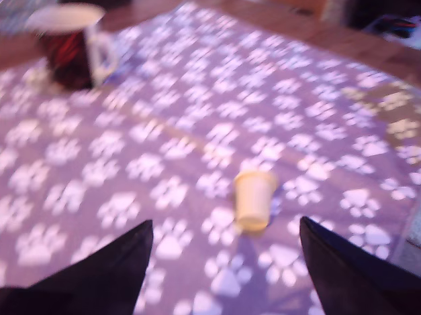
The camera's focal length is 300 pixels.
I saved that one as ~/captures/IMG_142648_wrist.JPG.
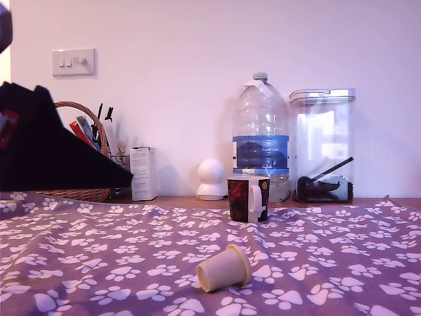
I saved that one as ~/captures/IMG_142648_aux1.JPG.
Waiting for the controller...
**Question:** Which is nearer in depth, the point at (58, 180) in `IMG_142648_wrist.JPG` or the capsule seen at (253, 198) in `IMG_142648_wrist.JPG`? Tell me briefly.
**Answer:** The closer one is the capsule seen at (253, 198) in `IMG_142648_wrist.JPG`.

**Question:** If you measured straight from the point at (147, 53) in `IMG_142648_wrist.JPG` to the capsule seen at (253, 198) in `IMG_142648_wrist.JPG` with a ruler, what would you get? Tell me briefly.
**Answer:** Estimated: 34cm.

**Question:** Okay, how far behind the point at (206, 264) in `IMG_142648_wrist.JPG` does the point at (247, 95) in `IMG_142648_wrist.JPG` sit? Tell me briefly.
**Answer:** It's 18cm deeper.

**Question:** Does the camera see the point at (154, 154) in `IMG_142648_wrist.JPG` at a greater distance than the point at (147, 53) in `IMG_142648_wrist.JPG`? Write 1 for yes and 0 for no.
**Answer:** 0

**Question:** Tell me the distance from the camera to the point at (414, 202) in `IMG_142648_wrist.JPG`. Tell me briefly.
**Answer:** Around 28cm.

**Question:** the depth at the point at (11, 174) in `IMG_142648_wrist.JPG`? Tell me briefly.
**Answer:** About 28cm.

